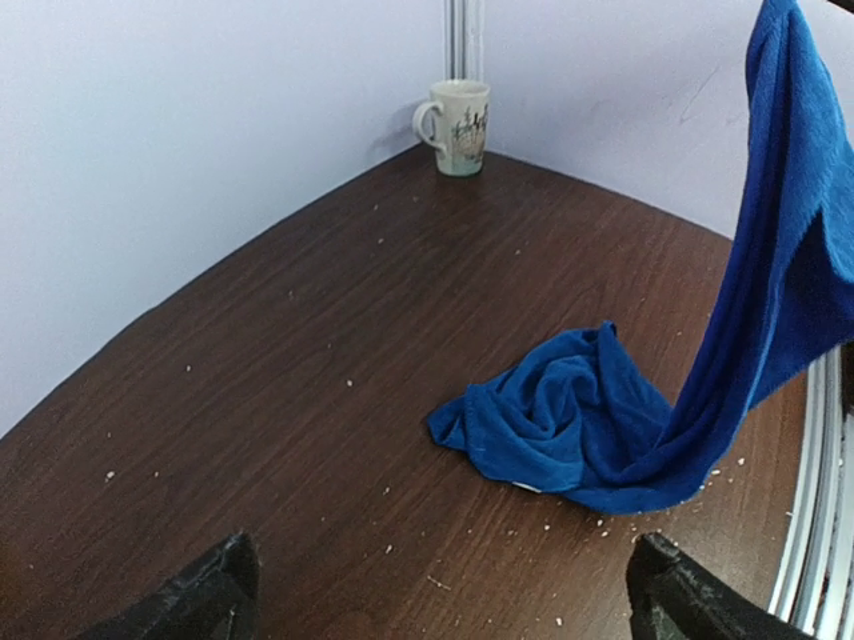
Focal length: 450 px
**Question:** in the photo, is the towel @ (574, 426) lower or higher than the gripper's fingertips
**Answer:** In the photo, the towel @ (574, 426) appears higher than the gripper's fingertips.

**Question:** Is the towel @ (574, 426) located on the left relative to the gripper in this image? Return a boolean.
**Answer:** false

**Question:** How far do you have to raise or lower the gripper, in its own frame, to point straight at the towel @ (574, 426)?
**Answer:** Shift 12.5 cm down.

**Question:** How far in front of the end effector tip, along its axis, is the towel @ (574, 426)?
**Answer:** It's 22.5 cm.

